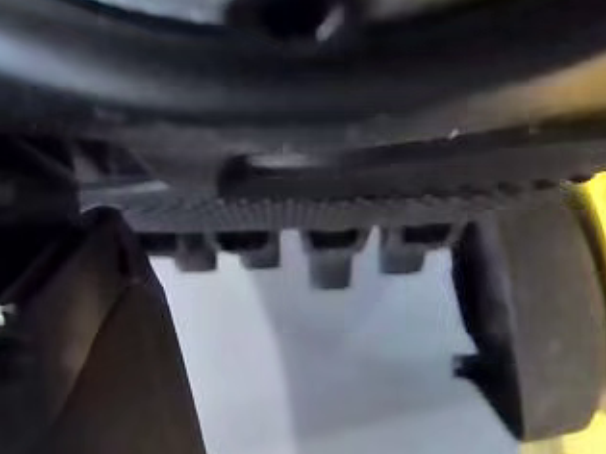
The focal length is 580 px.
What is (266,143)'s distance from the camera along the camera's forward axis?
63 mm

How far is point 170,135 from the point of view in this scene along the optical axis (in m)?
0.06

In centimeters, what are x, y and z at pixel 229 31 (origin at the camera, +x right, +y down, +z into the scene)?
(-0.7, -1.8, 5.8)

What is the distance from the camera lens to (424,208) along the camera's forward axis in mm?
88

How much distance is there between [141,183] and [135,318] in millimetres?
19

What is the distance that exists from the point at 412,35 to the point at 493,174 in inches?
0.98

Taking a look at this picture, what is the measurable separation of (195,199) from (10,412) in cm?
3.9

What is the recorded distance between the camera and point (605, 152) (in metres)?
0.07

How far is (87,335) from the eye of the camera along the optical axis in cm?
6.0

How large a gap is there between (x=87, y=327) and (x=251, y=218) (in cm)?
3.4

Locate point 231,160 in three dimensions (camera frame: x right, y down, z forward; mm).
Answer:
(-8, -7, 68)

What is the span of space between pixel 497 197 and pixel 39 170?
0.198 ft

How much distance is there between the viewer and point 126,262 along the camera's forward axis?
70mm

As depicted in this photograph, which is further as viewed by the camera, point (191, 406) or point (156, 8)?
point (191, 406)

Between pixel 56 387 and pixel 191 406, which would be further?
pixel 191 406

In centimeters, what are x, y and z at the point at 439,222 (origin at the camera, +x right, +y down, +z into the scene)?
(2.1, 0.0, 9.6)

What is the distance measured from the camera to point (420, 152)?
0.233ft

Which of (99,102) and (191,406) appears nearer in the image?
(99,102)

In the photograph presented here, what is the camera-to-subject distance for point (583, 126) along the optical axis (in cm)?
7.0

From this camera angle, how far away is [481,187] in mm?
81
